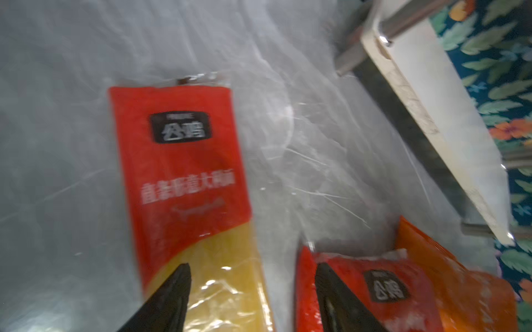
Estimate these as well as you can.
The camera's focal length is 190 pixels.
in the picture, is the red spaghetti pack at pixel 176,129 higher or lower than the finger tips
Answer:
higher
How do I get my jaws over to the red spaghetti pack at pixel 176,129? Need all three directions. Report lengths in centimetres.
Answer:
5.8 cm to the left, 5.1 cm up, 6.7 cm forward
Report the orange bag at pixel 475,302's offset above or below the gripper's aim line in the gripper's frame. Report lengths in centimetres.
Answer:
15.8 cm down
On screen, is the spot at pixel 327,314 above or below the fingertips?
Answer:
below
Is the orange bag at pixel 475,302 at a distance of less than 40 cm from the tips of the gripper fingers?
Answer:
yes
